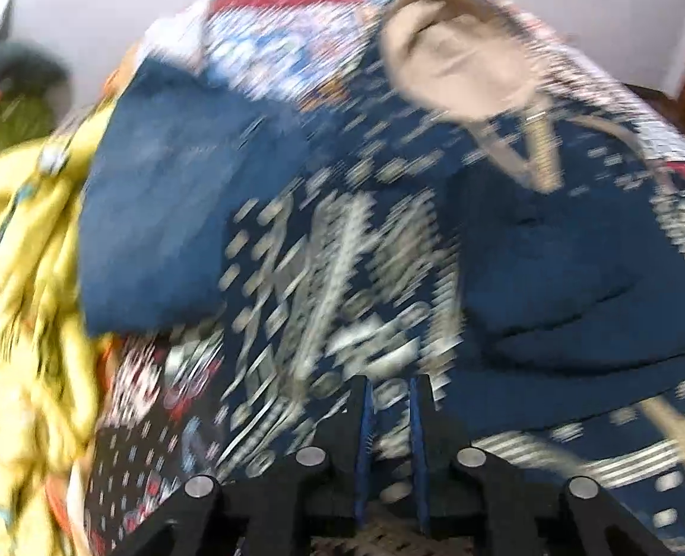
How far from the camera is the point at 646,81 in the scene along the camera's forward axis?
48.18 inches

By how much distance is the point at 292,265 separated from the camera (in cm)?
18.1

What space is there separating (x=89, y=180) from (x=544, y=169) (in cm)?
37.0

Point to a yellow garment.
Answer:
[18, 299]

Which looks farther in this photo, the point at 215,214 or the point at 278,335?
the point at 215,214

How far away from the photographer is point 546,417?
13.7 cm

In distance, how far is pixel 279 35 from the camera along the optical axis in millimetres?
386

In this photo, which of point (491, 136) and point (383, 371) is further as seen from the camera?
point (491, 136)

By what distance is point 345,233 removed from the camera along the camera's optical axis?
0.579ft

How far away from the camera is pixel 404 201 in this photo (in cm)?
18.4

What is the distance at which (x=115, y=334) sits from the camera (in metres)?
0.25

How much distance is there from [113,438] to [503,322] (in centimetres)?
28.1

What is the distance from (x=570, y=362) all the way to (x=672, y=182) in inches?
8.75

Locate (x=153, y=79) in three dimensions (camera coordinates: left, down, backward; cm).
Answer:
(19.2, -19.4, -28.3)

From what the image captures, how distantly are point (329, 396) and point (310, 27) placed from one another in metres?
0.45

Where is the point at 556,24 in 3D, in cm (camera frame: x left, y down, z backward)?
(-83.0, -108.1, -103.7)

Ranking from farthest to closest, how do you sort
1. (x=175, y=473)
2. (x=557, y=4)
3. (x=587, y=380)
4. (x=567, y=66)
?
1. (x=557, y=4)
2. (x=567, y=66)
3. (x=175, y=473)
4. (x=587, y=380)

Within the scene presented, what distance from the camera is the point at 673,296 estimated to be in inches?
6.10
